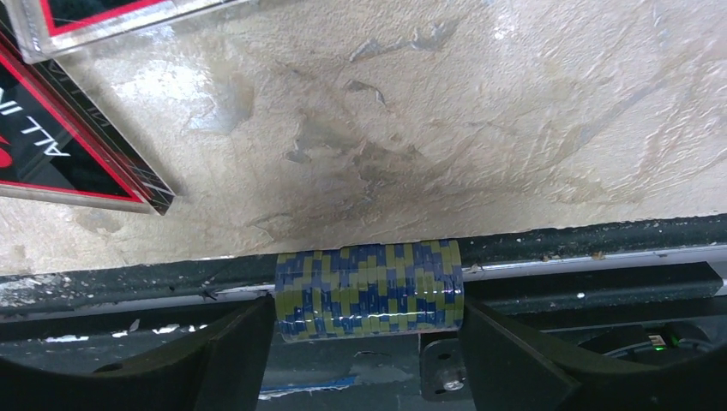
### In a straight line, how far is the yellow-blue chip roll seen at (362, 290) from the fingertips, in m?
0.019 m

